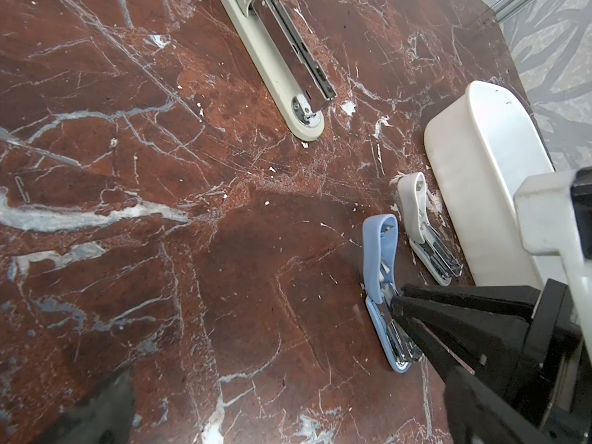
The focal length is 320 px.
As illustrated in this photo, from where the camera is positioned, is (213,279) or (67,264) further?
(213,279)

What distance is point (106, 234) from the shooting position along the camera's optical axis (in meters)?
0.159

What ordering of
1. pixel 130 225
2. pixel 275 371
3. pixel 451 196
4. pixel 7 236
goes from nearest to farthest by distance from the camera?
1. pixel 7 236
2. pixel 130 225
3. pixel 275 371
4. pixel 451 196

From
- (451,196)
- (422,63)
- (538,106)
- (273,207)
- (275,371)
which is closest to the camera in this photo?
(275,371)

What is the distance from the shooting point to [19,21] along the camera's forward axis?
0.524 feet

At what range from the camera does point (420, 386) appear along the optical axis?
25.8 centimetres

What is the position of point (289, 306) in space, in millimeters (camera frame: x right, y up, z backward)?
(-5, -51, -209)

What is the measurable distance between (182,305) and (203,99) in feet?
0.417

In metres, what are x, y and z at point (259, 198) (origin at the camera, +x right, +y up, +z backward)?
(-0.026, 0.015, -0.217)

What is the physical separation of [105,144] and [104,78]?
4.0cm

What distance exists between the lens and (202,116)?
209 mm

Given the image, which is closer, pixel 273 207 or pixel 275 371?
pixel 275 371

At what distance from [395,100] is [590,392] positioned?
29.1 centimetres

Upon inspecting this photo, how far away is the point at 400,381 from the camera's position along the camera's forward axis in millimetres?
247

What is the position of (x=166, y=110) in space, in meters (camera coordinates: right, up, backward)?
(-0.082, 0.066, -0.195)

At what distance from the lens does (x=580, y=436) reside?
0.128m

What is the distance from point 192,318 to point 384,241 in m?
0.139

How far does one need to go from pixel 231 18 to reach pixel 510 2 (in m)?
0.801

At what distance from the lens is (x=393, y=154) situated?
12.84 inches

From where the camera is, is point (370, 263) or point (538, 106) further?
point (538, 106)

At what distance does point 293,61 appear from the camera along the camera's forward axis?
0.235m

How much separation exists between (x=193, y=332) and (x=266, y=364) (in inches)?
1.90

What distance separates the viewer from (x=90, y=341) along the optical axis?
145 mm
